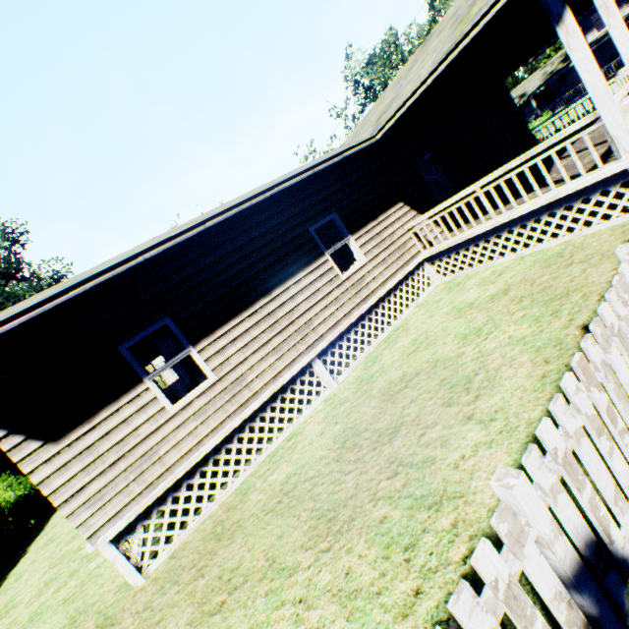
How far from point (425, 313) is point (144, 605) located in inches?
313

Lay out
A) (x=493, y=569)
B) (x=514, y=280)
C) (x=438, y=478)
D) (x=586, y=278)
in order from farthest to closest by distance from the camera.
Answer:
(x=514, y=280), (x=586, y=278), (x=438, y=478), (x=493, y=569)

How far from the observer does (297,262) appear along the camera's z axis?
777 centimetres

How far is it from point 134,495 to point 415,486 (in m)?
4.88

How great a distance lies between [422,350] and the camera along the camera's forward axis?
6.52 m

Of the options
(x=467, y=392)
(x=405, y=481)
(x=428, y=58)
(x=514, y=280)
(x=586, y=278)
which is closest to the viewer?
(x=405, y=481)

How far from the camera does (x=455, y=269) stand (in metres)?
9.24

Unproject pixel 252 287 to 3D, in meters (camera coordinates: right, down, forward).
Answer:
(-1.42, -0.61, 7.14)

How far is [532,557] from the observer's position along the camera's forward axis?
4.83 ft

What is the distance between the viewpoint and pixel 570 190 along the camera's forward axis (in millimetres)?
6137

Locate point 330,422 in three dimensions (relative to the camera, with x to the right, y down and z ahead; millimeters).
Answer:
(322, 2140, 6254)

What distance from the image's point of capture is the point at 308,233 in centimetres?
805

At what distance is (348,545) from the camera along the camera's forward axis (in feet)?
11.3

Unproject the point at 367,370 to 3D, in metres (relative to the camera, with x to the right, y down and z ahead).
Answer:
(1.24, 1.31, 7.41)

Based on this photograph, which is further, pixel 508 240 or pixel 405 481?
pixel 508 240

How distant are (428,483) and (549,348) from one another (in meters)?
2.46

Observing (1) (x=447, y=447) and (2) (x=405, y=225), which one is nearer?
(1) (x=447, y=447)

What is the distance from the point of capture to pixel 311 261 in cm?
795

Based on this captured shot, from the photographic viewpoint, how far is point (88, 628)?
17.0 feet

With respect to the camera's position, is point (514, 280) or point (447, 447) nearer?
point (447, 447)

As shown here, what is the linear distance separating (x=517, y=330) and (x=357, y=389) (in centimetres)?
323

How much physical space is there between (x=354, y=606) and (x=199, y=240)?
6197 mm

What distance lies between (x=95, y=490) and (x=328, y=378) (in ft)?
15.9
